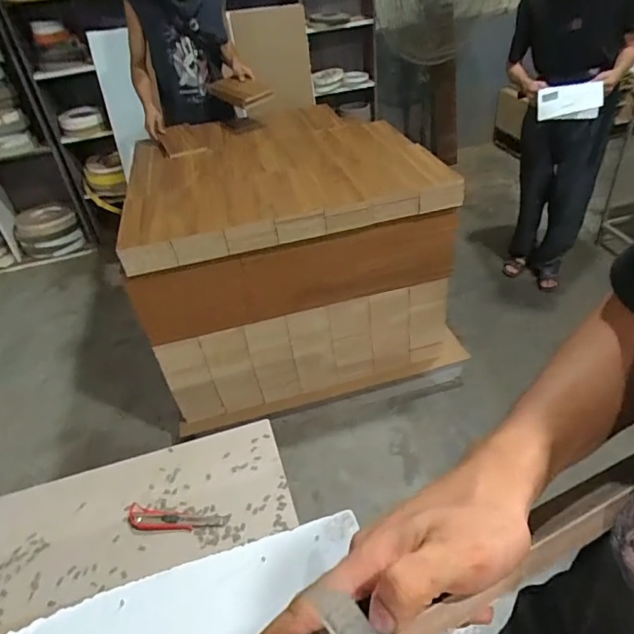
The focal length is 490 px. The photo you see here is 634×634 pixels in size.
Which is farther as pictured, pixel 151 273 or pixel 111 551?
pixel 151 273

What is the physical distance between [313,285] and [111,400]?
1152 millimetres

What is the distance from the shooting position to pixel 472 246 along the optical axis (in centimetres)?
255.1

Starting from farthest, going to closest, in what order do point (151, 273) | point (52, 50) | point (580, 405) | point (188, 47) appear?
point (52, 50) > point (188, 47) > point (151, 273) > point (580, 405)

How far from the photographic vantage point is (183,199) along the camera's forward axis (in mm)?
1452

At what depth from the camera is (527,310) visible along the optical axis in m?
2.446

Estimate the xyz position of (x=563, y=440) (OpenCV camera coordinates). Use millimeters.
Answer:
(157, 79, 311)

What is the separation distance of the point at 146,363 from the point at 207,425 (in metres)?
0.730

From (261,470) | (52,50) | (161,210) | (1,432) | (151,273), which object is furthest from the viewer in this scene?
(52,50)

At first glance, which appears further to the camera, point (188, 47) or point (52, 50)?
point (52, 50)

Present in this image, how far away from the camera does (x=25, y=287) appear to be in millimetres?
2240

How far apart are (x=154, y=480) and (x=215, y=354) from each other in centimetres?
67.4

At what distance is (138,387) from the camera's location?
2.244 m

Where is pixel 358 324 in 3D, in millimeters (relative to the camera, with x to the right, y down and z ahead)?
(150, 26, 1742)

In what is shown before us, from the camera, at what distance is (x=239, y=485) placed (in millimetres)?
981

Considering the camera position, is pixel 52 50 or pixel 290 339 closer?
pixel 290 339

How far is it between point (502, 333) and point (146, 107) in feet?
6.374

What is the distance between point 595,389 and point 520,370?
6.555ft

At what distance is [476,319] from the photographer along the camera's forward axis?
234.1 centimetres

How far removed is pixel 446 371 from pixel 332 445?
584 millimetres

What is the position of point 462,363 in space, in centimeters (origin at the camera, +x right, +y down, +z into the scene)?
(61.4, 19.8, 205.5)

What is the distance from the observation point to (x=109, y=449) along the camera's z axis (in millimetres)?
1890

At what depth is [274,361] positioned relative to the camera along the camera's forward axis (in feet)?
5.577
